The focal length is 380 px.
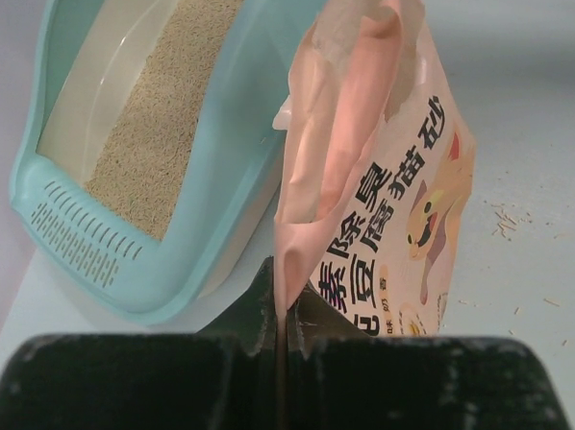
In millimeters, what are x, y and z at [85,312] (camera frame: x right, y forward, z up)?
(-285, 523, -137)

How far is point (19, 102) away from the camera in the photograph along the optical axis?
0.51 meters

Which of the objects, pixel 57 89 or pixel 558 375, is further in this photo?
pixel 57 89

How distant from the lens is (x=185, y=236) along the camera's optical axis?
0.33m

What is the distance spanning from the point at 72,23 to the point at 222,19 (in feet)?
0.60

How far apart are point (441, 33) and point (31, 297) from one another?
26.23 inches

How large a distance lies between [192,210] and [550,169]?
0.32m

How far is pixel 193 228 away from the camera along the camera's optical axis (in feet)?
1.09

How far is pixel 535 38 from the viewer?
1.151ft

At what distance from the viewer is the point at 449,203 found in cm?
25.8

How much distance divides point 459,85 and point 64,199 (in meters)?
0.45

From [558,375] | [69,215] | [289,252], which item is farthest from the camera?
[69,215]

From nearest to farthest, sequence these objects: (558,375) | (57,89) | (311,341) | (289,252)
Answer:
(311,341), (289,252), (558,375), (57,89)

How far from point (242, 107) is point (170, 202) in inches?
8.50

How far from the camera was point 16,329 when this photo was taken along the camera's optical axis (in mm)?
575

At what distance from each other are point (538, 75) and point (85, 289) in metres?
0.50

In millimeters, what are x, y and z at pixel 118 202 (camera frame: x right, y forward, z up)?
(-234, 518, 18)

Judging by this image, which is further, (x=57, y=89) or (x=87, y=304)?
(x=87, y=304)

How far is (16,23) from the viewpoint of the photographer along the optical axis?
0.47 metres

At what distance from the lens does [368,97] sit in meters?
0.11

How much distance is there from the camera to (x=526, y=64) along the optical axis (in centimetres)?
35.0

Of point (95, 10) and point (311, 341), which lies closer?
point (311, 341)

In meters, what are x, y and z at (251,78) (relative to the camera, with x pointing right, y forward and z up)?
(-0.030, 0.311, 0.113)
